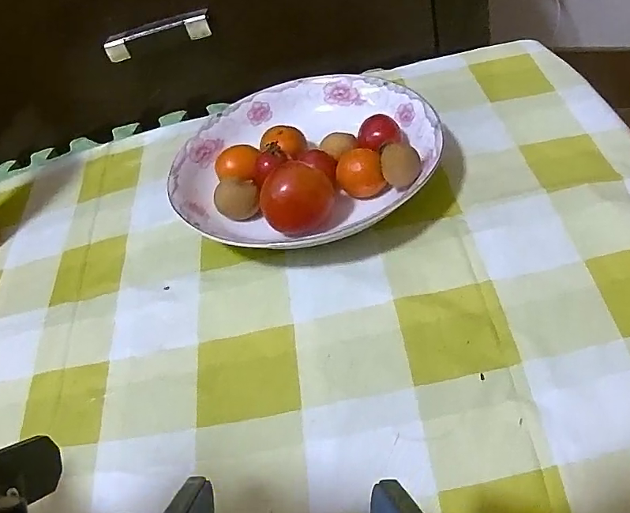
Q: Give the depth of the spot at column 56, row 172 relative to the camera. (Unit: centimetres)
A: 49.5cm
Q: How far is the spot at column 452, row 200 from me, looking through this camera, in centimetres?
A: 36.6cm
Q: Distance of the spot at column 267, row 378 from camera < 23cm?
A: No
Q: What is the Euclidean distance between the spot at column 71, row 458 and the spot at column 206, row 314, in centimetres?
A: 11.4cm
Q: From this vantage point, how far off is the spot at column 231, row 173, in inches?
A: 15.1in
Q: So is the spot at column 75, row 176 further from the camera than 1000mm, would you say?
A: No
